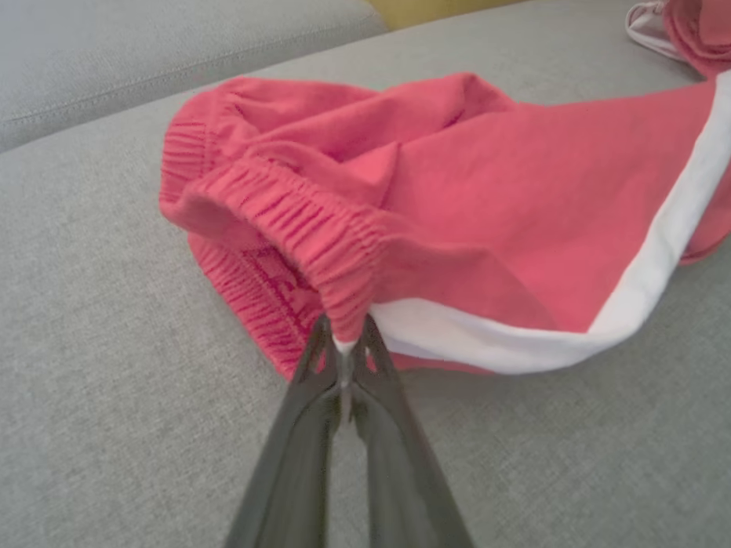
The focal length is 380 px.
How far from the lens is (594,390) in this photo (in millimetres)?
142

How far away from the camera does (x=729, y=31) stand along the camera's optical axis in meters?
0.286

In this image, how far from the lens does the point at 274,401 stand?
13.1 centimetres

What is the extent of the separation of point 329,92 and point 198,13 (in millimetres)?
438

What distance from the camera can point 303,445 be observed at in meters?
0.064

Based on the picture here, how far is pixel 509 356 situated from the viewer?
117 millimetres

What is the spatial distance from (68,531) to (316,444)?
4.01 inches

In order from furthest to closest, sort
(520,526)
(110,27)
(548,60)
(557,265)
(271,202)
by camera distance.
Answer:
(110,27) > (548,60) > (557,265) > (520,526) > (271,202)

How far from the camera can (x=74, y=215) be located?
0.192 m

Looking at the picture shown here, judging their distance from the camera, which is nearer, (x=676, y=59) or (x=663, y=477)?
(x=663, y=477)

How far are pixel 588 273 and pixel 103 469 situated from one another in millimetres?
176

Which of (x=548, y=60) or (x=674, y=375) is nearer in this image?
(x=674, y=375)

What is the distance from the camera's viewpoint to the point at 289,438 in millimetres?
64

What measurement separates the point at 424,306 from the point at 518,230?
5.1 cm

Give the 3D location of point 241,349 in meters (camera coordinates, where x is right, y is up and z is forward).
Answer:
(-0.047, -0.029, 0.143)

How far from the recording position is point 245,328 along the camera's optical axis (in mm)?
135

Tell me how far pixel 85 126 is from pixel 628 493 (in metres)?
0.367

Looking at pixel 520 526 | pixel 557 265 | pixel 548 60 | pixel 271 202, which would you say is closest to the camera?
pixel 271 202

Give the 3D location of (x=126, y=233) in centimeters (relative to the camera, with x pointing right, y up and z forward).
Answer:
(-11.7, 2.0, 18.2)

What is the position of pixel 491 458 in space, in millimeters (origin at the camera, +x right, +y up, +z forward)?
(41, -61, 125)

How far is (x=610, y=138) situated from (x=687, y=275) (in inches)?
3.03

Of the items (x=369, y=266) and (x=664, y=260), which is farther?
(x=664, y=260)

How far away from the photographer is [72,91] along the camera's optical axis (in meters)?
0.387
